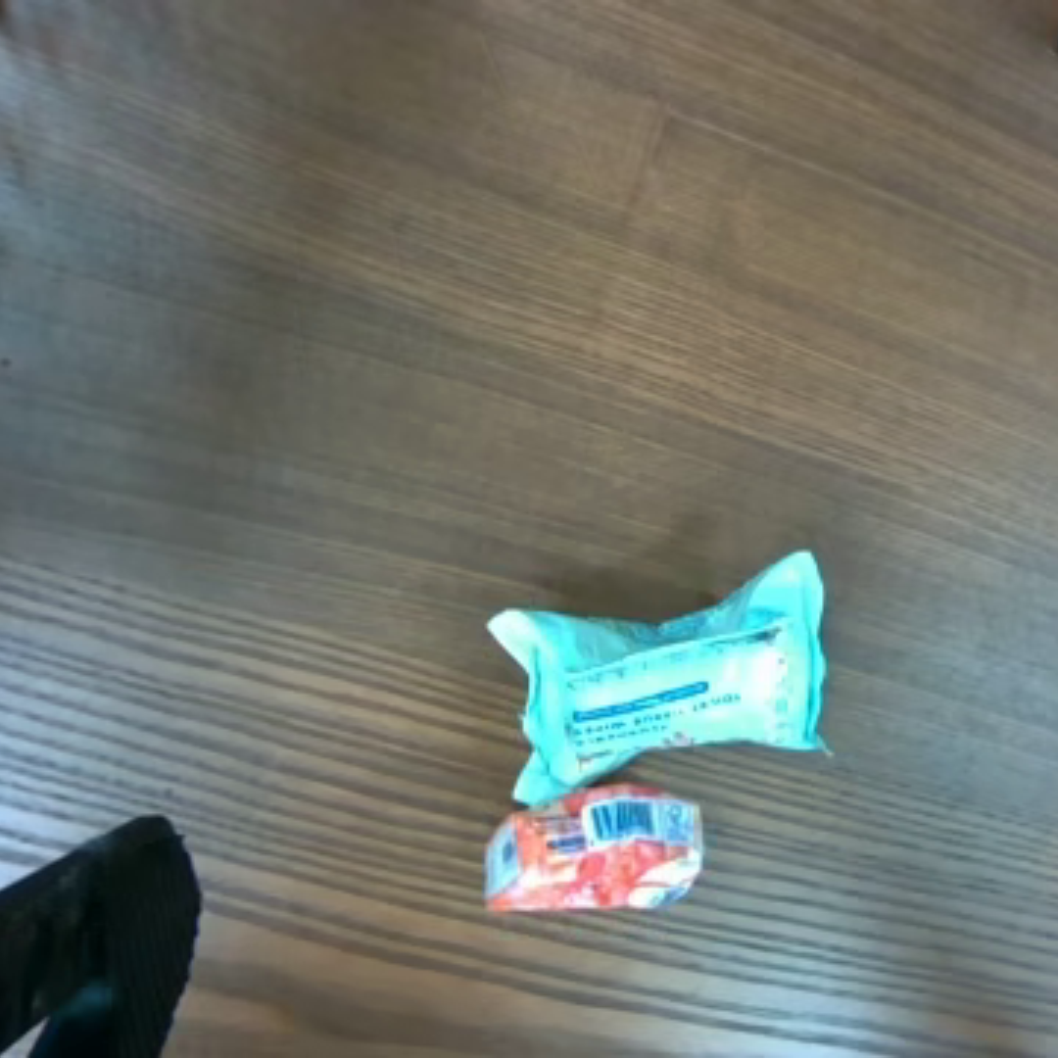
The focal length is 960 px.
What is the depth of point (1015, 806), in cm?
43.2
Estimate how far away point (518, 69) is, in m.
0.34
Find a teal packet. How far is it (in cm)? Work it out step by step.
Pixel: (706, 677)
Edges: (527, 706), (821, 648)
Size in the image = √((821 - 527)² + (706 - 648)²) = 300 px
Actual size ≈ 10.8 cm
Depth = focal length · actual size / size in the image = 960 · 10.8 / 300 = 34.6 cm
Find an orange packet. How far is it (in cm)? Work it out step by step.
Pixel: (601, 850)
Edges: (489, 847), (700, 847)
Size in the image = 700 - 489 = 211 px
Actual size ≈ 7.4 cm
Depth = focal length · actual size / size in the image = 960 · 7.4 / 211 = 33.7 cm
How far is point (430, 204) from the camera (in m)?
0.34
